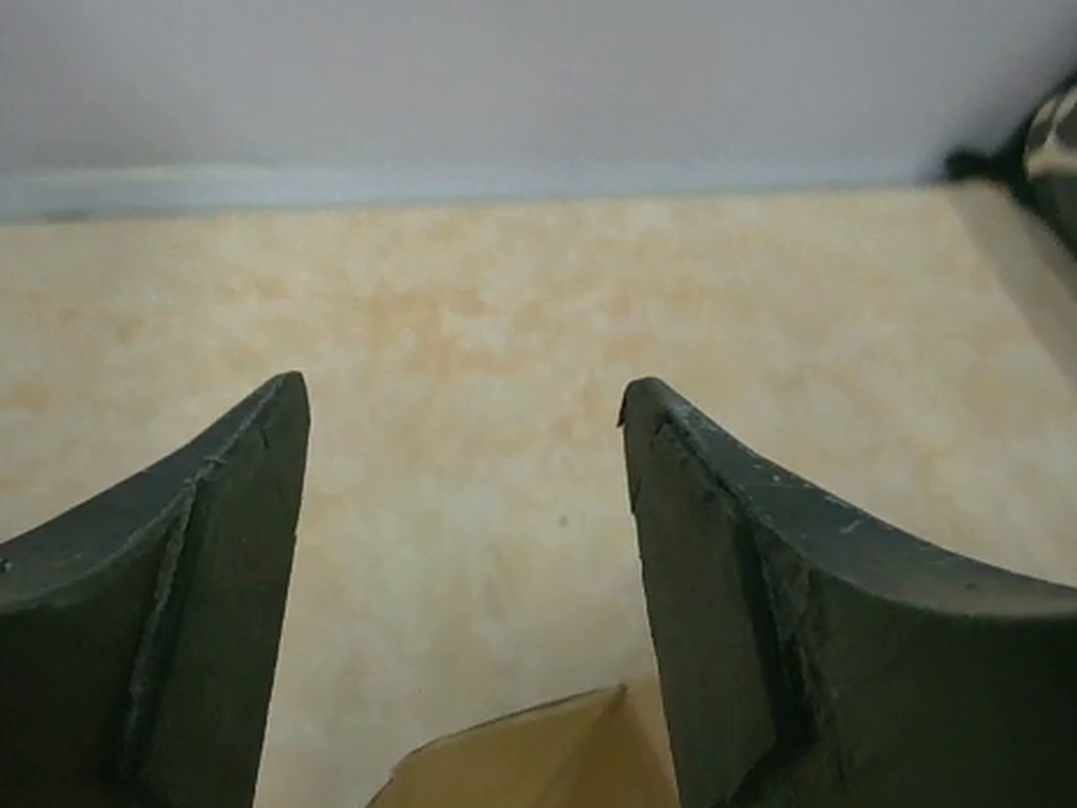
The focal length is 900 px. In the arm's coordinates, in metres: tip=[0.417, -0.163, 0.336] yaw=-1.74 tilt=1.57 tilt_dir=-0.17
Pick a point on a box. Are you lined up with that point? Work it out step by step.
Box: at (578, 770)
Spot straight below the gripper: (421, 796)
Offset right in the picture ≈ 0.042 m
Offset up in the picture ≈ -0.022 m, ignoring height (the point only appears above the landing spot because of the viewpoint)
Picture right, in the arm's axes = (cos(yaw), sin(yaw)) = (cos(-1.74), sin(-1.74)) = (-0.168, -0.986)
Picture up, in the arm's axes = (-sin(yaw), cos(yaw)) = (0.986, -0.168)
Move = offset right × picture right + offset up × picture up = 0.042 × (-0.168, -0.986) + (-0.022) × (0.986, -0.168) = (-0.029, -0.038) m
Goal = tip + move = (0.417, -0.163) + (-0.029, -0.038) = (0.388, -0.201) m
Distance to move = √((-0.029)² + (-0.038)²) = 0.048 m
Lined up (within 0.02 m)? 0.048 ≥ 0.02, so no
